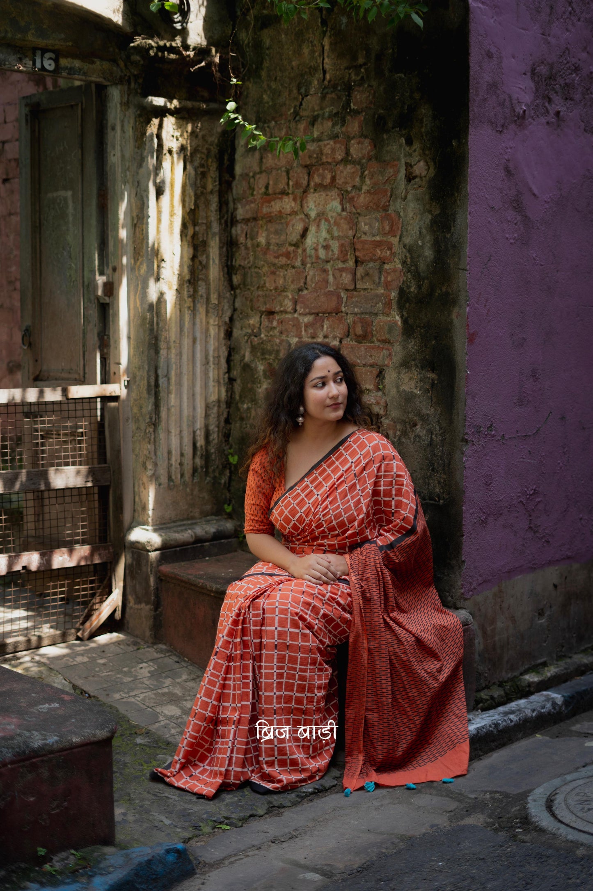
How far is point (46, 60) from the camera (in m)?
4.246
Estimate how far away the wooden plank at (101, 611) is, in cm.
472.3
